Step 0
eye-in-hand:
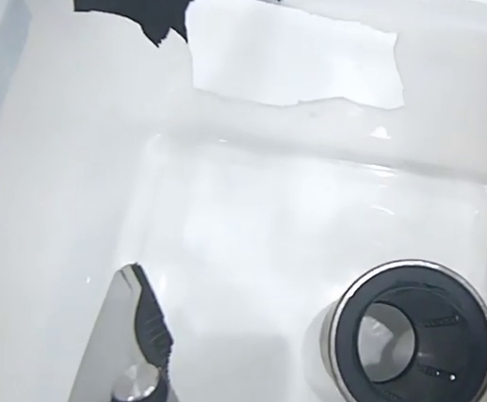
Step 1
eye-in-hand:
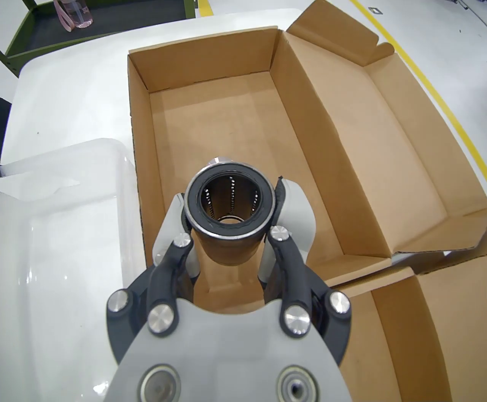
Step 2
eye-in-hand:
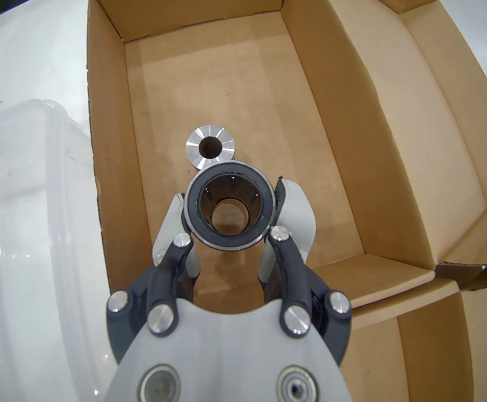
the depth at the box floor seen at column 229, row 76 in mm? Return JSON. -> {"answer_mm": 202}
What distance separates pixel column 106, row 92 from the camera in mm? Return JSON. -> {"answer_mm": 154}
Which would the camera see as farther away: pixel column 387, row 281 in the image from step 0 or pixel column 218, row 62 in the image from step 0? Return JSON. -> {"answer": "pixel column 218, row 62 in the image from step 0"}
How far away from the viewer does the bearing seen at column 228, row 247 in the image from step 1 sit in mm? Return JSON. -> {"answer_mm": 105}
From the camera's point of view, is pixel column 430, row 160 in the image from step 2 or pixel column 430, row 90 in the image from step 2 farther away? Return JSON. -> {"answer": "pixel column 430, row 90 in the image from step 2"}
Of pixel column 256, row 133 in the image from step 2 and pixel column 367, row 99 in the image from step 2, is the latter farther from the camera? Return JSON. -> {"answer": false}
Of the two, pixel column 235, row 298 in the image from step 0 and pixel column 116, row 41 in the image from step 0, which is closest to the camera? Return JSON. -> {"answer": "pixel column 116, row 41 in the image from step 0"}
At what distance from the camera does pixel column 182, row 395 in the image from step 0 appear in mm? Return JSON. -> {"answer_mm": 194}
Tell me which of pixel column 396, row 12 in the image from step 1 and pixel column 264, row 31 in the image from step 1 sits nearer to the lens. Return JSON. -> {"answer": "pixel column 264, row 31 in the image from step 1"}
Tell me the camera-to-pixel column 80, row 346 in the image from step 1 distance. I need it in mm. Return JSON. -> {"answer_mm": 183}
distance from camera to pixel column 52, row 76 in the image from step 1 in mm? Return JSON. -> {"answer_mm": 297}
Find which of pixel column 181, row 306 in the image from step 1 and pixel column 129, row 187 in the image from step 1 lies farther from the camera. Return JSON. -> {"answer": "pixel column 129, row 187 in the image from step 1"}
